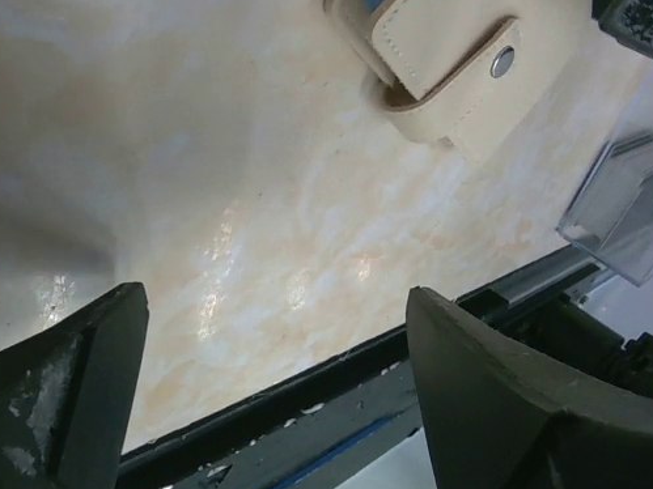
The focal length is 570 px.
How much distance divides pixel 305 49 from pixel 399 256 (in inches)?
5.36

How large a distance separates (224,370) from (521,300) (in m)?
0.308

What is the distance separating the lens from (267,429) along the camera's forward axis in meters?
0.282

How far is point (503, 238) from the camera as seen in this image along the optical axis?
350mm

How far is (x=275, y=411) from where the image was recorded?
0.287m

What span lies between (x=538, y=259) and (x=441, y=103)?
0.309 m

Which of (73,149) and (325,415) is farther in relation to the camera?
(325,415)

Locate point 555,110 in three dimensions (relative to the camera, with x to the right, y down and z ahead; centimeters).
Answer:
(11.3, -6.7, 29.0)

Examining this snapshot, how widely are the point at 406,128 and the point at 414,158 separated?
0.132 feet

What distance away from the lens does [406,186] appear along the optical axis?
0.232 metres

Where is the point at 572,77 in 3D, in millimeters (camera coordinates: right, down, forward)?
(118, -81, 282)

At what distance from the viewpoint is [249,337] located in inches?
8.57

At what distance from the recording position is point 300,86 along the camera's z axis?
0.157m

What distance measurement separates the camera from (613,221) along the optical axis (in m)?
0.389

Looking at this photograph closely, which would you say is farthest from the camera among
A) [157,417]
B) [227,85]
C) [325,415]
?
[325,415]

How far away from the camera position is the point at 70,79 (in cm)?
11.0

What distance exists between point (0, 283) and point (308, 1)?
102 millimetres

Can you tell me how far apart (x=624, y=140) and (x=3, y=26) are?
0.391m

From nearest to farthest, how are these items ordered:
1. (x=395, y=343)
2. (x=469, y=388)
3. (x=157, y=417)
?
1. (x=469, y=388)
2. (x=157, y=417)
3. (x=395, y=343)

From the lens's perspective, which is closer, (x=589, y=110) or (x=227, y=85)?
(x=227, y=85)

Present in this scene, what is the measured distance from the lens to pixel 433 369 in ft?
0.415

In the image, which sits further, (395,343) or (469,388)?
(395,343)

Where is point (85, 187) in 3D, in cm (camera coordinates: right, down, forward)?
(-5.6, -1.3, 12.7)
